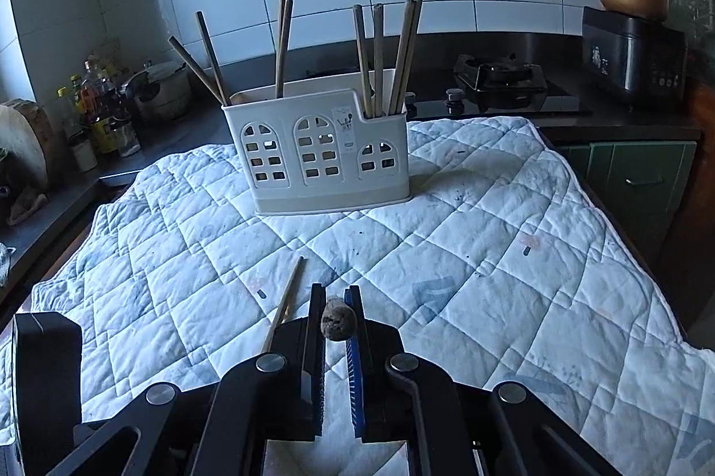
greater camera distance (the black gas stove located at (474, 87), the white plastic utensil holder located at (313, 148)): the black gas stove
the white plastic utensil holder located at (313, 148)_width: 0.19 m
